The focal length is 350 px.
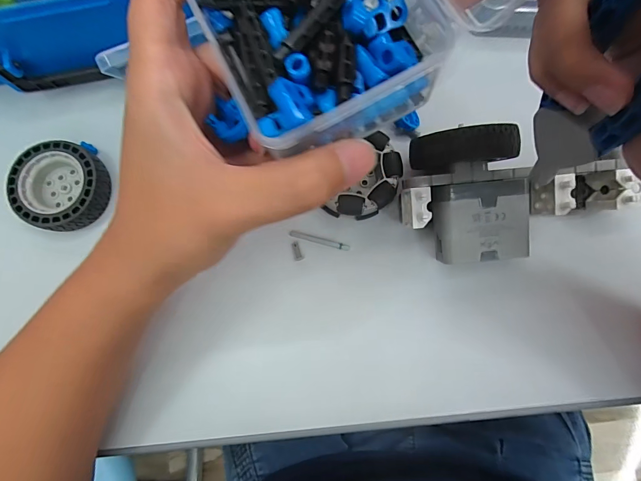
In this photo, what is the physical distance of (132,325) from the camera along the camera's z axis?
0.160m

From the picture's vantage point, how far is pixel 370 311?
0.240m

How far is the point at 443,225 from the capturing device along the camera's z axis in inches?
8.71

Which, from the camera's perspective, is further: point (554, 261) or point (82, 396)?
point (554, 261)

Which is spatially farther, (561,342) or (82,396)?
(561,342)

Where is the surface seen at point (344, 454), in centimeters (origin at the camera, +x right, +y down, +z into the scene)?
(2.4, 21.6, 35.1)

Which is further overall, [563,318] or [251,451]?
[251,451]

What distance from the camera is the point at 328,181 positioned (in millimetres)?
113

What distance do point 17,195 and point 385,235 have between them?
24.9 centimetres

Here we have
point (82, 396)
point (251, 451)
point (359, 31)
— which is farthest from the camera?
point (251, 451)

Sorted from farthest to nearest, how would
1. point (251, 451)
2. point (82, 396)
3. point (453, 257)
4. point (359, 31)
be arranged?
1. point (251, 451)
2. point (453, 257)
3. point (82, 396)
4. point (359, 31)

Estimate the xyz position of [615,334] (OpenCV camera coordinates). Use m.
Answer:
(0.199, 0.063, 0.234)

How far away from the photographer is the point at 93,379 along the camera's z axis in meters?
0.167

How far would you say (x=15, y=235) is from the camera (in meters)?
0.340

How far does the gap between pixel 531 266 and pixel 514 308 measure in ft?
0.104

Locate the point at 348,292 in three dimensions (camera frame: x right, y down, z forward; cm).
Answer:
(2.0, 3.6, 24.2)

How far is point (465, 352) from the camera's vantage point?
0.767 ft

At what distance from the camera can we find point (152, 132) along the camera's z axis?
0.410 ft

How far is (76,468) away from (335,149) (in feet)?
0.761

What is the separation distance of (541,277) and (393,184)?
0.403ft

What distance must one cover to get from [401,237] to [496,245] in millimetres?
60

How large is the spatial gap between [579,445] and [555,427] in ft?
0.122

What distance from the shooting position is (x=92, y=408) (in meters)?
0.186
